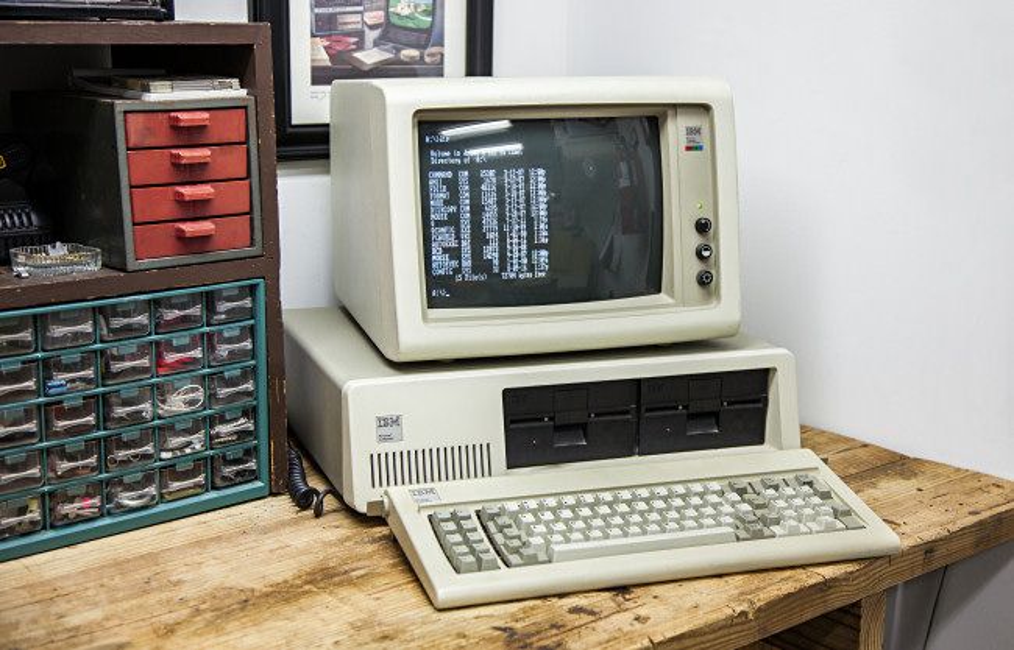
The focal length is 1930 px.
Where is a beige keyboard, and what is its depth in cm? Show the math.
Position in the image: (631, 524)
Edges: (401, 543), (869, 510)
Apparent span = sqrt((869 - 401)^2 + (543 - 510)^2) = 469 px
Physical span ≈ 46.9 cm
Distance from the camera = focal length * physical span / apparent span = 1930 * 46.9 / 469 = 193.0 cm
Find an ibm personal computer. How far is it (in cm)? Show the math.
Position in the image: (553, 345)
Edges: (361, 83), (721, 569)
Apparent span = sqrt((721 - 361)^2 + (569 - 83)^2) = 605 px
Physical span ≈ 64.4 cm
Distance from the camera = focal length * physical span / apparent span = 1930 * 64.4 / 605 = 205.4 cm
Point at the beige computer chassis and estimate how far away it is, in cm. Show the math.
Position in the image: (467, 406)
Edges: (289, 410), (794, 392)
Apparent span = sqrt((794 - 289)^2 + (410 - 392)^2) = 505 px
Physical span ≈ 53.2 cm
Distance from the camera = focal length * physical span / apparent span = 1930 * 53.2 / 505 = 203.3 cm
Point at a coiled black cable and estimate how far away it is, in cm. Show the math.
Position in the image: (304, 488)
Edges: (287, 445), (323, 513)
Apparent span = sqrt((323 - 287)^2 + (513 - 445)^2) = 77 px
Physical span ≈ 8.2 cm
Distance from the camera = focal length * physical span / apparent span = 1930 * 8.2 / 77 = 205.5 cm
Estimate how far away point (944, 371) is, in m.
2.166
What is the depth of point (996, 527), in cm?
205.5
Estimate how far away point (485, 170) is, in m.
2.039
